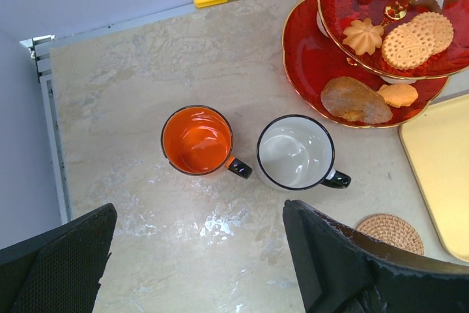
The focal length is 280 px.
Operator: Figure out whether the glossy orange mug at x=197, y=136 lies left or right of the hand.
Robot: left
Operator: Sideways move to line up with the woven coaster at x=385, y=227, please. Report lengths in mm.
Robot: 245 mm to the right
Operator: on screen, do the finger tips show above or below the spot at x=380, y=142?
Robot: below
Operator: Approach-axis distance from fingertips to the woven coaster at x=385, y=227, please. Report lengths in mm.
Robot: about 111 mm
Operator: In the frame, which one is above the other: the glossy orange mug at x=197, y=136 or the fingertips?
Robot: the glossy orange mug at x=197, y=136
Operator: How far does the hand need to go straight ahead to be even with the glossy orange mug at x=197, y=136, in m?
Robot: about 0.23 m
